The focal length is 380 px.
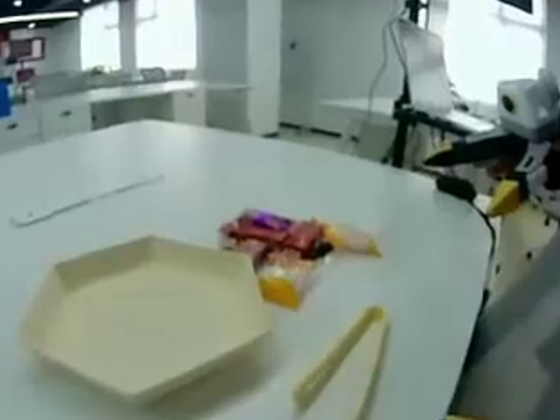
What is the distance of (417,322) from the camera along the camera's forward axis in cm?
34.8

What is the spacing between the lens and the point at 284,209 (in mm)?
591

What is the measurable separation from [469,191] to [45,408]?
0.821 m

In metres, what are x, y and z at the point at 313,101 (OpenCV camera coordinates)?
(0.483, -1.472, 5.023)

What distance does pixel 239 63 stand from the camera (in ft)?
14.048

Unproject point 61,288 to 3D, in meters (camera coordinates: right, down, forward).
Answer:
(-0.211, 0.073, 0.320)

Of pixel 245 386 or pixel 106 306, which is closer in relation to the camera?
pixel 245 386

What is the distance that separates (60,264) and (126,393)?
18.6 cm

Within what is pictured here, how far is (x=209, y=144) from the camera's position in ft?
3.224

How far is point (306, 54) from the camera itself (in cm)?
489.7

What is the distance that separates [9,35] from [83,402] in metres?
6.851

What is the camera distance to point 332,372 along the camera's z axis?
27.8cm

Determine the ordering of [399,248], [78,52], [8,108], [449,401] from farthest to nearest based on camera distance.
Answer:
[78,52] → [8,108] → [399,248] → [449,401]

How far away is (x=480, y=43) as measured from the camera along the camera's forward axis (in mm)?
3640

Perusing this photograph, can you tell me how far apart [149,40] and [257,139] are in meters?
5.174

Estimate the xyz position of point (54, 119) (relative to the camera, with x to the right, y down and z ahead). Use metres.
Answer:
(-1.488, -0.670, 2.212)

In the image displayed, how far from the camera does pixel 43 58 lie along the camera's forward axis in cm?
429.6

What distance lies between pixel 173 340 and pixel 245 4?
4.521 meters

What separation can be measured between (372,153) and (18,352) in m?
2.335

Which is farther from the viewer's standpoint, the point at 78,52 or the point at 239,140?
the point at 78,52

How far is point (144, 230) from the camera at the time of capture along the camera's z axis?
484 millimetres

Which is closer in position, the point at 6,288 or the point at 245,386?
the point at 245,386

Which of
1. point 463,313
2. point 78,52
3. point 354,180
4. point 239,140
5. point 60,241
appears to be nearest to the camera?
point 463,313
